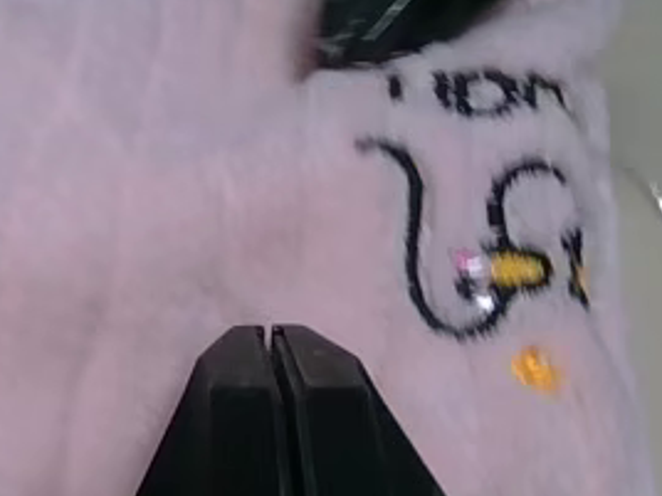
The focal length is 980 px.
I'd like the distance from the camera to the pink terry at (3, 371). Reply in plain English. In camera coordinates, the pink terry at (3, 371) has a depth of 11.1 cm.
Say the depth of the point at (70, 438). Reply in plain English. From the lens, the point at (70, 438) is about 10.9 cm away.
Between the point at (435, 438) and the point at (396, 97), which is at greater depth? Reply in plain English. Seen from the camera, of the point at (435, 438) and the point at (396, 97) the further one is the point at (396, 97).
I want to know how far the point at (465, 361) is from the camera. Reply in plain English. The z-distance from the camera to the point at (465, 361) is 12.8 cm.
